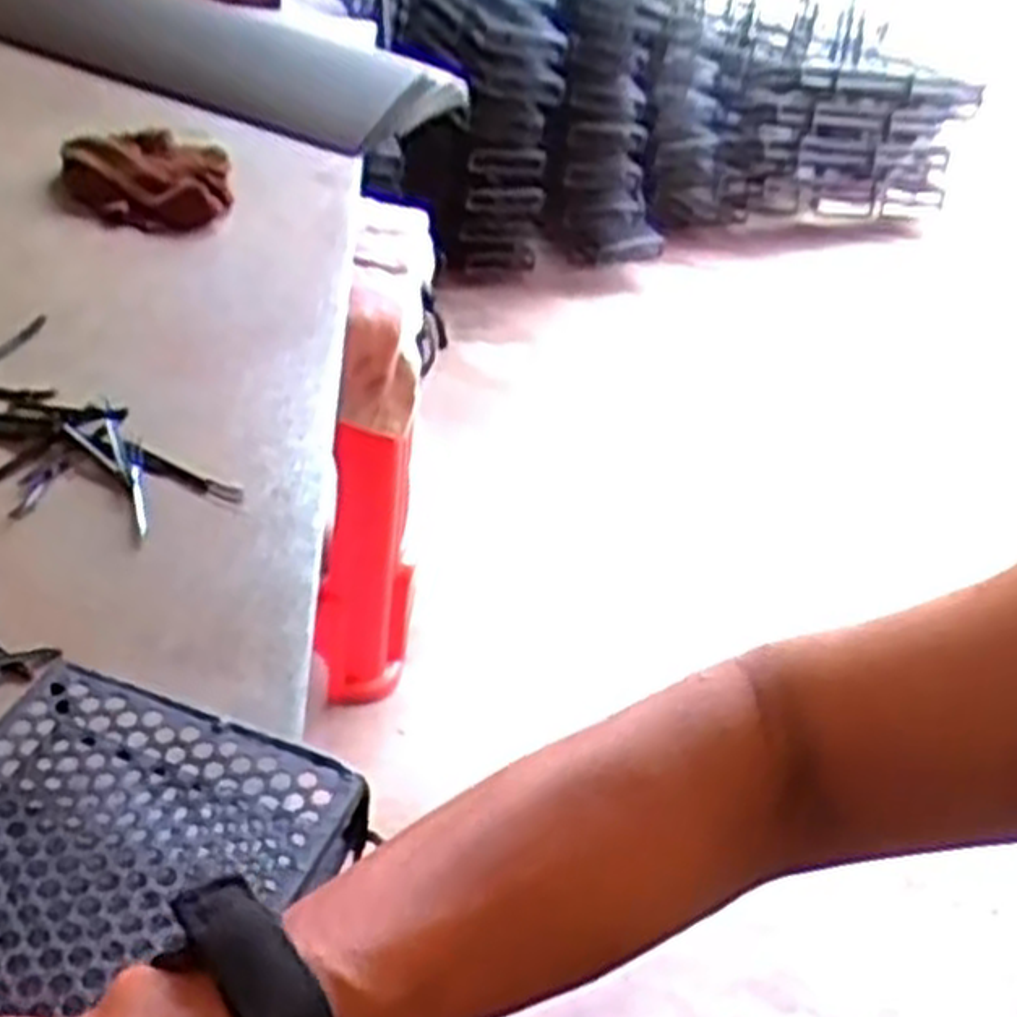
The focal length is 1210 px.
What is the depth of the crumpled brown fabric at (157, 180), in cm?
98.5
